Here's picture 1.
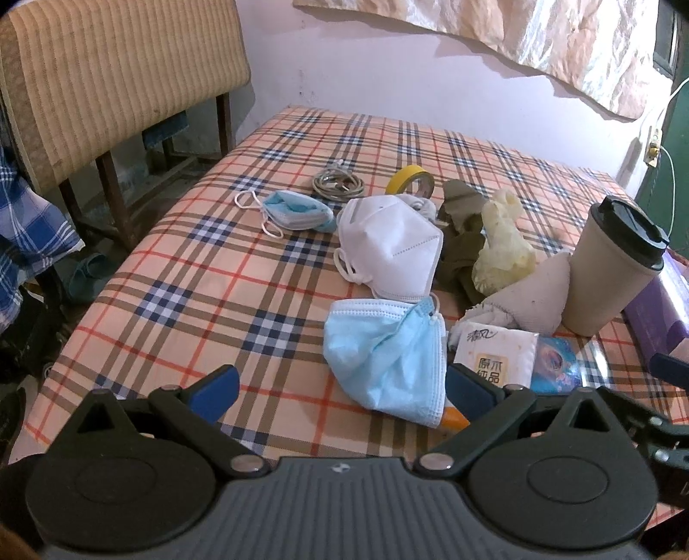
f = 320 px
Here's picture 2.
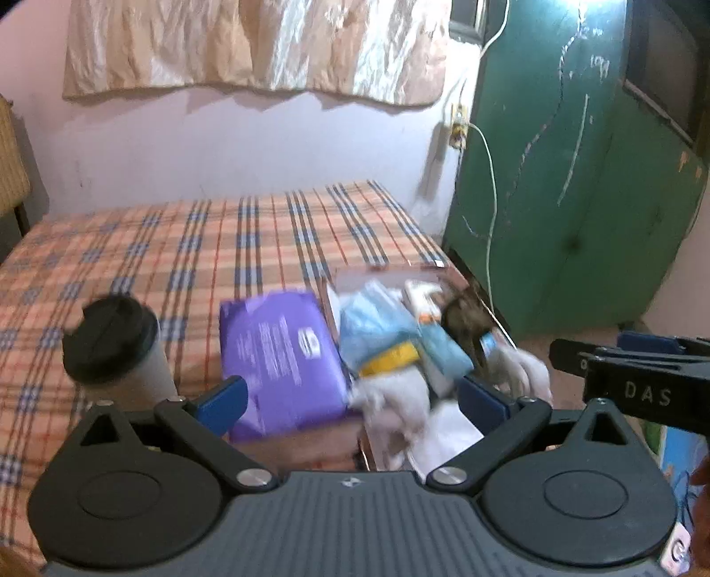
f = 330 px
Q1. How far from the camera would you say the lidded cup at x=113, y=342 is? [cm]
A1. 17.9 cm, roughly.

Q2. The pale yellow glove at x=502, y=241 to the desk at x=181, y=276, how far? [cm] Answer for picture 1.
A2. About 28.3 cm.

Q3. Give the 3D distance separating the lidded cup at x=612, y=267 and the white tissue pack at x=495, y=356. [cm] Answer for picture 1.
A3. Best guess: 13.4 cm.

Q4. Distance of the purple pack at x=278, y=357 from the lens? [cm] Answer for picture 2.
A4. Roughly 25.0 cm.

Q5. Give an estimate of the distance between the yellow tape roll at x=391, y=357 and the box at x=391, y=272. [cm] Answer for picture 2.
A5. Roughly 18.7 cm.

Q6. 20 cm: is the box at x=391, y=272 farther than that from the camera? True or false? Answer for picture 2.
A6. true

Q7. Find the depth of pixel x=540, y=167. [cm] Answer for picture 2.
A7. Pixel x=540, y=167 sits about 74.1 cm away.

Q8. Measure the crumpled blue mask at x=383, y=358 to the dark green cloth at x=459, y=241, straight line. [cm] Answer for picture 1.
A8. I'd say 14.5 cm.

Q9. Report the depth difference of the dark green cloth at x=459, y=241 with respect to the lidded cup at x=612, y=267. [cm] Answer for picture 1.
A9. About 8.2 cm.

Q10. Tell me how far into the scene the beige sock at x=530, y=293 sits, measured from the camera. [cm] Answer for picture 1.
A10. Around 23.1 cm.

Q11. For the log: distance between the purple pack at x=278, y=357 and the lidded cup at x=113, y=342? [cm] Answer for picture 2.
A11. Roughly 12.6 cm.

